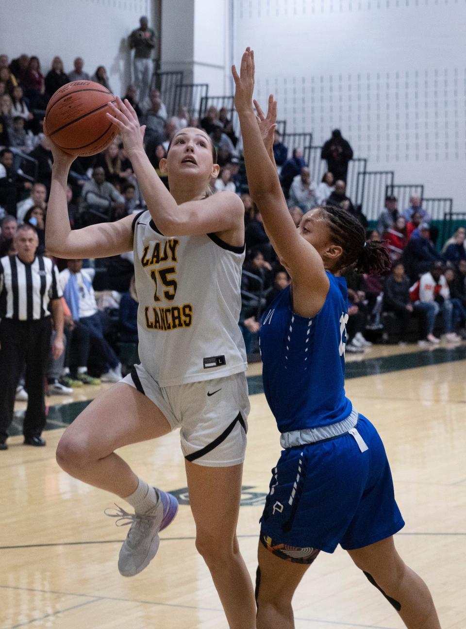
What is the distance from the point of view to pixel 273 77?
1978 cm

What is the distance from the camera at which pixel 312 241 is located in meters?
2.86

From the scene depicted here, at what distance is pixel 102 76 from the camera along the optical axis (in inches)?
630

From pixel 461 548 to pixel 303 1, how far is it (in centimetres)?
1675

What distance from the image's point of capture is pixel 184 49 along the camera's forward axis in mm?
18656

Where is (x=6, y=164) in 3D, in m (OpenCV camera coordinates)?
(-2.87, -1.89, 11.96)

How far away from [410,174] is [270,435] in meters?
12.4

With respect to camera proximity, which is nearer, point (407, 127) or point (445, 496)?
point (445, 496)

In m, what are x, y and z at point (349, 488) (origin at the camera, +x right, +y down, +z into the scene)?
(0.33, 0.49, 2.67)

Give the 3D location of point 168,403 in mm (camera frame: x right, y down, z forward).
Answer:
(-215, 298, 3170)

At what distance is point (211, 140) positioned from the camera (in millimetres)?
3326

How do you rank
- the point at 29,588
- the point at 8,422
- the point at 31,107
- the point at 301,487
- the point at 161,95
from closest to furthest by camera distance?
the point at 301,487, the point at 29,588, the point at 8,422, the point at 31,107, the point at 161,95

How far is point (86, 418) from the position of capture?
3068 millimetres

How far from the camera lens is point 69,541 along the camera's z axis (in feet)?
15.9

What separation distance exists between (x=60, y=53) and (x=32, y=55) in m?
0.63

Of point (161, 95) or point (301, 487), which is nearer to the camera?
point (301, 487)

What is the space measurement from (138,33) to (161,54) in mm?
1095

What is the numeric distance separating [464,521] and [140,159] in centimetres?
316

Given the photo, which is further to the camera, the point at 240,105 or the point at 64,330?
the point at 64,330

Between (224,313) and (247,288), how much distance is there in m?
9.47

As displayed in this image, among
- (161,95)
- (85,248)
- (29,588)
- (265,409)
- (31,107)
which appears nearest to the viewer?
(85,248)

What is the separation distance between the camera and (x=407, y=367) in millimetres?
11977

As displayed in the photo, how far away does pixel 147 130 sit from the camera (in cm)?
1538
